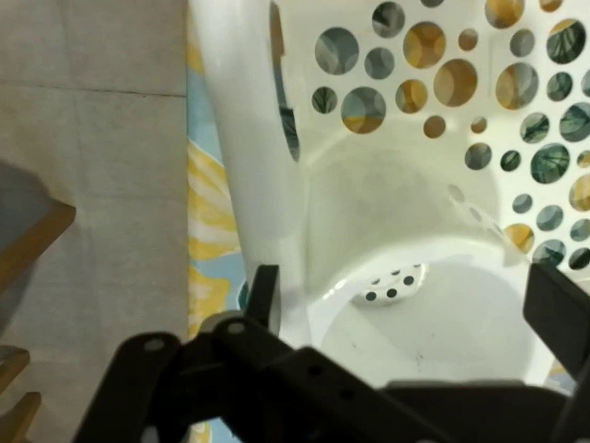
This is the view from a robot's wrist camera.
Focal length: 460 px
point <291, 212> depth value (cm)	16.0
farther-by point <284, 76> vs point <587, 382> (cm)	15.1
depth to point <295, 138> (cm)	24.7
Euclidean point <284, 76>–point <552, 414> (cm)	19.5
